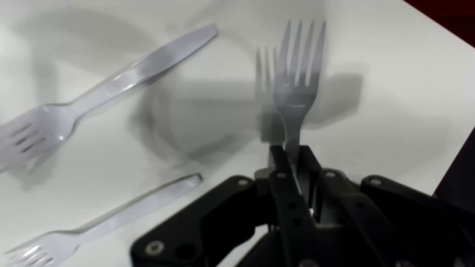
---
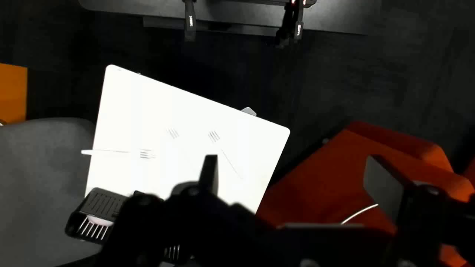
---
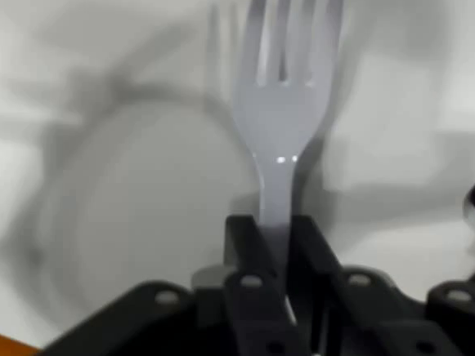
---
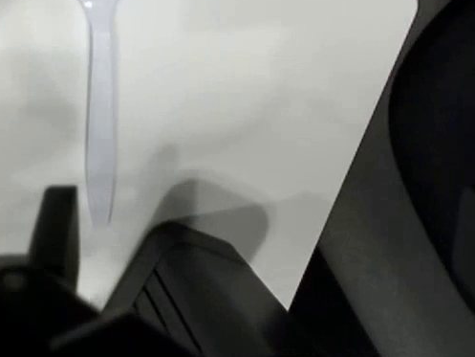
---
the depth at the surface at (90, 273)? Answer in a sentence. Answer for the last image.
It's about 350 millimeters away.

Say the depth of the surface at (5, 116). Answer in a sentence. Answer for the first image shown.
I'd estimate 171 millimeters.

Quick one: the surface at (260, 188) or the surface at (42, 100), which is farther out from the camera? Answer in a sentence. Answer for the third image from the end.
The surface at (42, 100) sits farther back.

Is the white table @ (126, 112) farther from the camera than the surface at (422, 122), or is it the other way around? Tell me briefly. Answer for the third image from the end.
The surface at (422, 122).

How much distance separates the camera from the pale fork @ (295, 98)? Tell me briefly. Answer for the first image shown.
Looks like 181 millimeters.

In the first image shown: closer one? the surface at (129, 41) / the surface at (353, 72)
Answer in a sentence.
The surface at (129, 41) is closer.

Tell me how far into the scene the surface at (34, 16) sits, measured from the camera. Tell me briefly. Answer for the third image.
163 millimeters from the camera.

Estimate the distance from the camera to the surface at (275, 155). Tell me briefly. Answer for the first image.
Looks like 154 millimeters.

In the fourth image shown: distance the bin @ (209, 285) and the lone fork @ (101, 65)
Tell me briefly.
Roughly 107 millimeters in a straight line.

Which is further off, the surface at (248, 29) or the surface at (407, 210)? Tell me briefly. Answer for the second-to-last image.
Looks like the surface at (407, 210).

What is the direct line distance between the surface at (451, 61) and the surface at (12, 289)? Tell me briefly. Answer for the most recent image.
Close to 571 millimeters.

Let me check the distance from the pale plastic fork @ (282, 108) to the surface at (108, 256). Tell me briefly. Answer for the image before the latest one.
Looks like 73 millimeters.

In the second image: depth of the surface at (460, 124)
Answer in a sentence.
I'd estimate 1892 millimeters.

